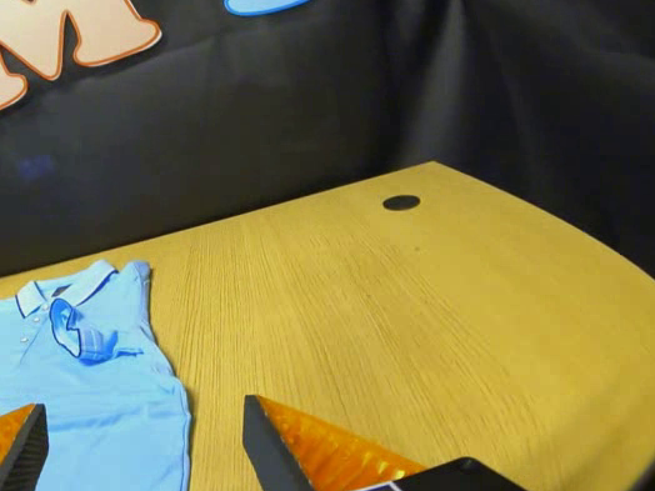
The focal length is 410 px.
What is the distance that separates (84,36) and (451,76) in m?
0.66

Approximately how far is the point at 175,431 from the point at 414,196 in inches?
18.71

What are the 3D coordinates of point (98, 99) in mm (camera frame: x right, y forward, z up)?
(-339, 515, 269)

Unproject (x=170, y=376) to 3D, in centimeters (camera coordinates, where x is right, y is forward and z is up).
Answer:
(-11.5, 28.3, -11.9)

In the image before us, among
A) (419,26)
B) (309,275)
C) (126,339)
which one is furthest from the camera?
(419,26)

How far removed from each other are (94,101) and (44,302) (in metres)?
0.37

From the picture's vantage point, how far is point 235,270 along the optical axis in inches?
18.24

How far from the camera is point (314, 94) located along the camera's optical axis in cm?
62.8

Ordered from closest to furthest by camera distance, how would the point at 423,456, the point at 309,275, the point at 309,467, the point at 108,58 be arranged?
the point at 309,467 < the point at 423,456 < the point at 309,275 < the point at 108,58

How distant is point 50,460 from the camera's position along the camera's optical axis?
0.20 metres

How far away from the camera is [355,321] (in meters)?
0.34

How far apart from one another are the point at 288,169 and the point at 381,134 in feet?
0.62

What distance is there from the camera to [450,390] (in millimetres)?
250

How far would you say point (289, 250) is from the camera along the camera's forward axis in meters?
0.49

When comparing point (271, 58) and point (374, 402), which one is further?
point (271, 58)

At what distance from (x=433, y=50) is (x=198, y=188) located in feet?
1.77

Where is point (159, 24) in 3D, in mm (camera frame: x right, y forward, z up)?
(-224, 506, 401)

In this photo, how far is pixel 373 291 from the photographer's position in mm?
380

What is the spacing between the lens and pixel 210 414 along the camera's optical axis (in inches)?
10.01

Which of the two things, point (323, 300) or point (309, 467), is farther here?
point (323, 300)

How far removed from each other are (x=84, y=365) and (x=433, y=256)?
37.0 centimetres

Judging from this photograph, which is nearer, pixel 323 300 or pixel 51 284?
pixel 323 300

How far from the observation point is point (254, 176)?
654mm
